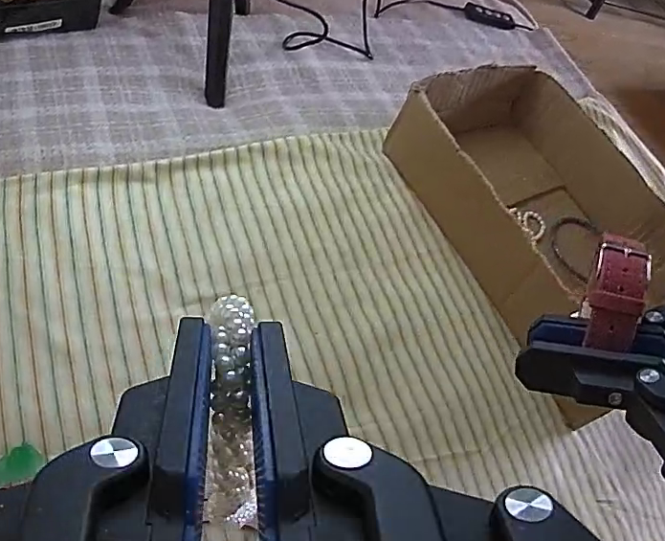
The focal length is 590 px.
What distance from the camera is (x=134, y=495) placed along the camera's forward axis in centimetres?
7.1

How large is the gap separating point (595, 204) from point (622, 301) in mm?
313

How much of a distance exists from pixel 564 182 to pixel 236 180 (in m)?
0.29

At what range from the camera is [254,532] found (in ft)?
0.84

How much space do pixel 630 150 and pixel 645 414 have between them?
50.3 centimetres

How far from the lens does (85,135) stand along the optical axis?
350mm

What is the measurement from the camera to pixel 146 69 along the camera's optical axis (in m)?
0.41

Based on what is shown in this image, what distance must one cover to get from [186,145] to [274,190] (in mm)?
67

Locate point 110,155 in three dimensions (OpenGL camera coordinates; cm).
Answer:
(-14.0, 7.2, -35.0)

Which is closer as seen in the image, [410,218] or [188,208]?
[188,208]

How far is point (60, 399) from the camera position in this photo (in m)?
0.26

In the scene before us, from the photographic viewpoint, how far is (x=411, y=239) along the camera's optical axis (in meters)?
0.40

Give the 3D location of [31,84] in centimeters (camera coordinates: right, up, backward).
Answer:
(-20.9, 12.8, -36.0)

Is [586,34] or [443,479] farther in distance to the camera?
[586,34]

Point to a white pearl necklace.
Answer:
(231, 346)

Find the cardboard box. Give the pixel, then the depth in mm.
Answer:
[454, 149], 367 mm

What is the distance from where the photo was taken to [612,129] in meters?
0.59

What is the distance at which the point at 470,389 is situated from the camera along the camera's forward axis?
1.128ft

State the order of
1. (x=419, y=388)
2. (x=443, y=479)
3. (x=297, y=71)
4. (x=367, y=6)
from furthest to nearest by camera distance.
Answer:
(x=367, y=6), (x=297, y=71), (x=419, y=388), (x=443, y=479)

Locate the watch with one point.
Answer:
[618, 288]
